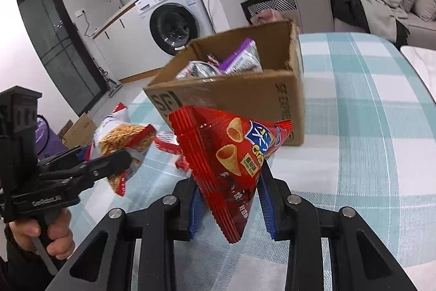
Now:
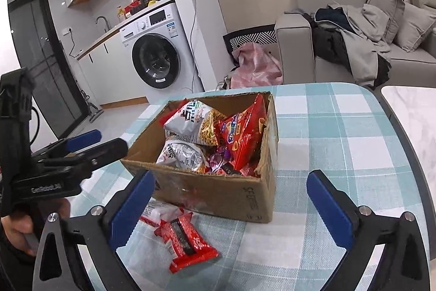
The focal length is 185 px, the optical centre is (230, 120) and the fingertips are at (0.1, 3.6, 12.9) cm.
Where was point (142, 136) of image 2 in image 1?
[167, 66]
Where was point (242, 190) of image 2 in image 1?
[275, 90]
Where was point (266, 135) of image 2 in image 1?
[293, 44]
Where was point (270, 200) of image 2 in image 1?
[302, 113]
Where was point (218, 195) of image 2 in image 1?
[248, 105]
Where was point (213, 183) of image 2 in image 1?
[243, 86]
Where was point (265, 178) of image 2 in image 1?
[297, 76]
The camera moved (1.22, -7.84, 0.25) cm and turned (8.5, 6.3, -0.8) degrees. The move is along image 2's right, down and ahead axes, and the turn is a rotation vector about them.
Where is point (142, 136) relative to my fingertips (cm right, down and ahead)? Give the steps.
Same point in image 1: (167, 66)
Lens distortion: too large to triangulate
Depth by eye ≈ 29.8 cm
Right of the camera ≈ -15.4 cm
Down from the camera ≈ 2.7 cm
Offset = (right, down, depth) − fingertips = (-15.4, 2.7, 29.8) − (0.1, 3.6, 12.9) = (-15.5, -0.9, 16.9) cm
Between the fingers? no
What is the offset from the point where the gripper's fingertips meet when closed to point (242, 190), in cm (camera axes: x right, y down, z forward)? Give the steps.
Same point in image 1: (275, 90)
Lens distortion: too large to triangulate
Depth by eye ≈ 18.4 cm
Right of the camera ≈ 1.3 cm
Down from the camera ≈ 7.3 cm
Offset = (right, down, depth) − fingertips = (1.3, 7.3, 18.4) − (0.1, 3.6, 12.9) = (1.2, 3.7, 5.5) cm
Between the fingers? no
